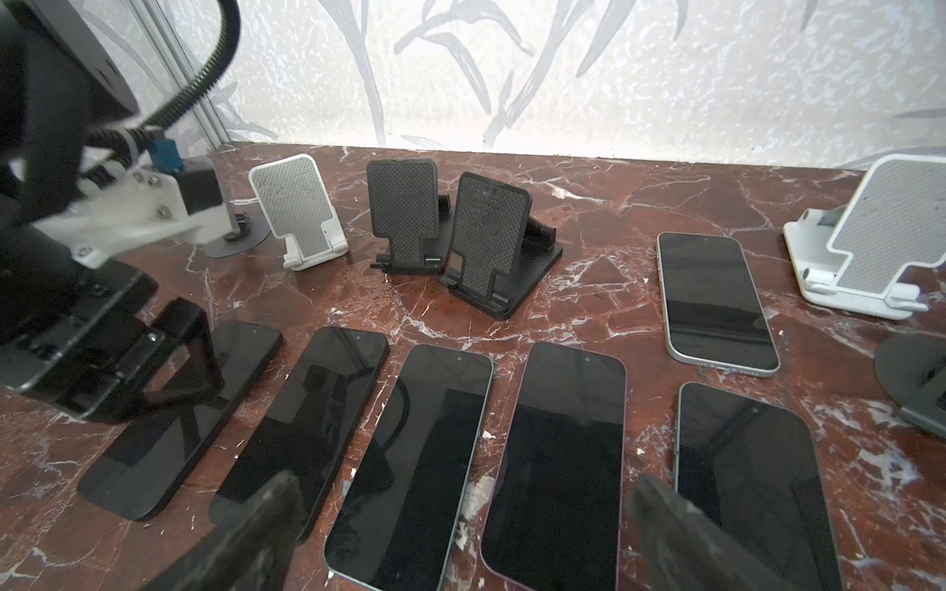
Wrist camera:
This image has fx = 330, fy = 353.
Prompt: In this picture, the phone at pixel [714, 318] is left of the gripper or right? Tell me briefly.
Response: Right, that's it.

Prompt: In this picture, the small stand at pixel [507, 247] is left of the gripper or right? Tell me briefly.
Response: Right, that's it.

Prompt: From the tips of the fingers, how far forward along the approach axis is the phone at pixel [714, 318]? Tell me briefly.
Response: 0.169 meters or so.

Prompt: Would moving the gripper 0.44 meters in its pointing direction leave it still before the small stand at pixel [507, 247]?
Response: Nope

